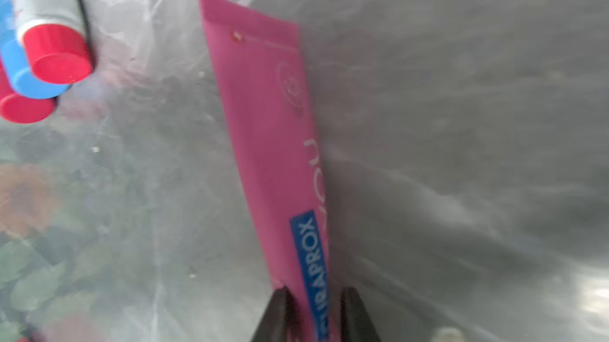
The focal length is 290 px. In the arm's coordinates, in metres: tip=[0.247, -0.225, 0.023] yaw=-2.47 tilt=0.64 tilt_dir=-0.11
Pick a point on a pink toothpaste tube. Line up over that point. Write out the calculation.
Pink toothpaste tube: pixel (268, 128)
Where the gripper would land: (321, 302)
Gap right in the picture ~ -0.008 m
Gap up in the picture ~ 0.053 m
Picture right, in the arm's axes = (cos(yaw), sin(yaw)) = (cos(-2.47), sin(-2.47)) = (-0.783, -0.622)
Picture up, in the arm's axes = (-sin(yaw), cos(yaw)) = (0.622, -0.783)
Move = gap right * picture right + gap up * picture up = -0.008 * (-0.783, -0.622) + 0.053 * (0.622, -0.783) = (0.039, -0.037) m
Target = tip + move = (0.247, -0.225) + (0.039, -0.037) = (0.286, -0.262) m
Distance to move = sqrt(0.039**2 + (-0.037)**2) = 0.054 m
Lined up already (within 0.02 m)? 0.054 >= 0.02, so no
